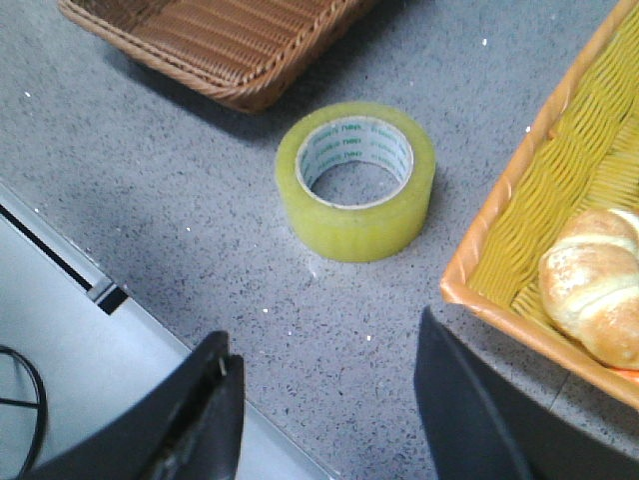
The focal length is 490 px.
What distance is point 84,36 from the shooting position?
20.61 inches

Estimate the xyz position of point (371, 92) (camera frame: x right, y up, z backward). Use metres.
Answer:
(0.050, 0.122, -0.442)

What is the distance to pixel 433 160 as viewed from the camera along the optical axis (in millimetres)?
337

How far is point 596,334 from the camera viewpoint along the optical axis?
0.864 ft

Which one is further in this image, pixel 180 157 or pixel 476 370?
pixel 180 157

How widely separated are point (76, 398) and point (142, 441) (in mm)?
1306

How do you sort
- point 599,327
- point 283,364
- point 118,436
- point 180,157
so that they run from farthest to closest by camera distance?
1. point 180,157
2. point 283,364
3. point 599,327
4. point 118,436

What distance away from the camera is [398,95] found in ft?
1.436

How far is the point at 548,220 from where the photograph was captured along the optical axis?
0.326 m

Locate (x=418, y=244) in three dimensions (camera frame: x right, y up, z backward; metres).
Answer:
(0.075, -0.012, -0.358)

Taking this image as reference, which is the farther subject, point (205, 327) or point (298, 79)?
point (298, 79)

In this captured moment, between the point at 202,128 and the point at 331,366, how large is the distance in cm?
24.2

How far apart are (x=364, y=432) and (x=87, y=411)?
1097mm

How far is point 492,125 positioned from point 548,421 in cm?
37.1

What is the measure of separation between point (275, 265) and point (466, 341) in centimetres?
14.1

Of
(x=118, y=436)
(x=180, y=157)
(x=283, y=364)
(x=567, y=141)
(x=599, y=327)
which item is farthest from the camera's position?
(x=180, y=157)

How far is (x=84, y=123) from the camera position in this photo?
1.494ft

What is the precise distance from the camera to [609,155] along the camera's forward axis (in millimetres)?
371

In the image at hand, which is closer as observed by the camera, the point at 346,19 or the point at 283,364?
the point at 283,364

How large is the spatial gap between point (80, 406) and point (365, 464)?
1112 mm

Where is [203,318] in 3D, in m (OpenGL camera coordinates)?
(-0.078, -0.062, -0.342)

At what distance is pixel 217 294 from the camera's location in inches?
13.80

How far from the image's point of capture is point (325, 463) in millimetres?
286
